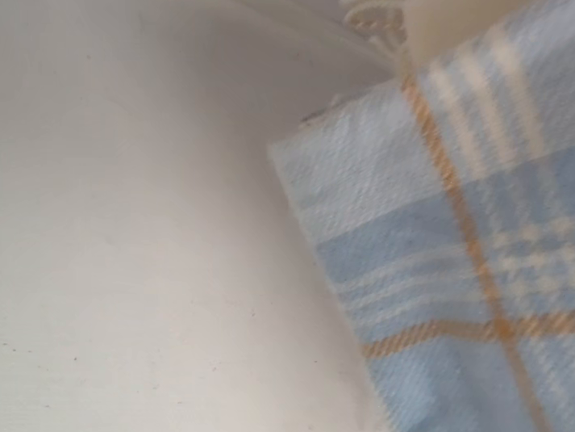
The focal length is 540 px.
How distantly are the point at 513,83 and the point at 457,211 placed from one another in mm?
31

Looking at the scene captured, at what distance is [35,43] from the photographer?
0.283 metres

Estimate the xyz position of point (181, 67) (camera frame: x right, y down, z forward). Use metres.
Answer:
(-0.057, -0.076, 0.323)

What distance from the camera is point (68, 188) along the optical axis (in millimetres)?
276

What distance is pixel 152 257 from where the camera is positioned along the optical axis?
11.42 inches

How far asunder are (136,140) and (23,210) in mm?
65

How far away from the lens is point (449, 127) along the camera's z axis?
0.115 metres

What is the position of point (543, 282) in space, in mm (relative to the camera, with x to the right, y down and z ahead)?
(61, 15, 123)

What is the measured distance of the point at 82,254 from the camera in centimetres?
27.3

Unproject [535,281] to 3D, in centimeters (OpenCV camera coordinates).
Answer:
(6.0, 1.5, 12.4)

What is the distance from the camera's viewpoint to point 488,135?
4.42 inches

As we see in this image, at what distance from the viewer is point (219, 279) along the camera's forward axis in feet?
1.010

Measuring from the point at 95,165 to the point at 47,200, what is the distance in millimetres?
28

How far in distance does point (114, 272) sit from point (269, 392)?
10.8 cm

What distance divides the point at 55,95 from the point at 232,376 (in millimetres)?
160

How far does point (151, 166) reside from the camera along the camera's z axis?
30.0 centimetres

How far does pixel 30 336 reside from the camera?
254 millimetres
